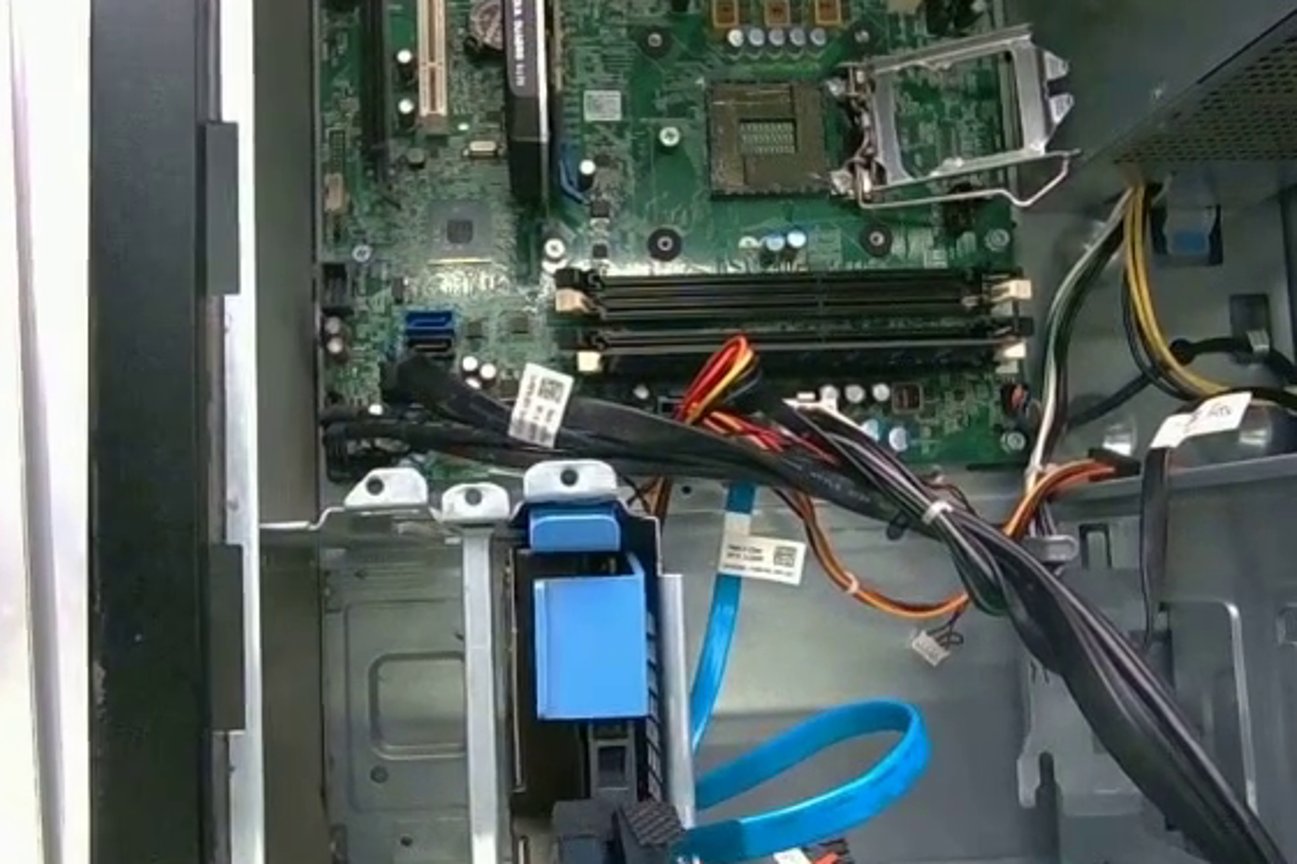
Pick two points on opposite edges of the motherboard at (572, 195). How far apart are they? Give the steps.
Real size ≈ 22.7 cm
Endpoints: (323, 195), (994, 195)
Size in the image = 994 - 323 = 671 px
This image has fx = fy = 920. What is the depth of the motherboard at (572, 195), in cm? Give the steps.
Distance = focal length * real size / size in the image = 920 * 22.7 / 671 = 31.1 cm
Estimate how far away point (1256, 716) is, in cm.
22.2
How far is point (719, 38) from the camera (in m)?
0.326
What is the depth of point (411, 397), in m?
0.270
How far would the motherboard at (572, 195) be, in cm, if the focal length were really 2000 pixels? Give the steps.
Distance = focal length * real size / size in the image = 2000 * 22.7 / 671 = 67.7 cm
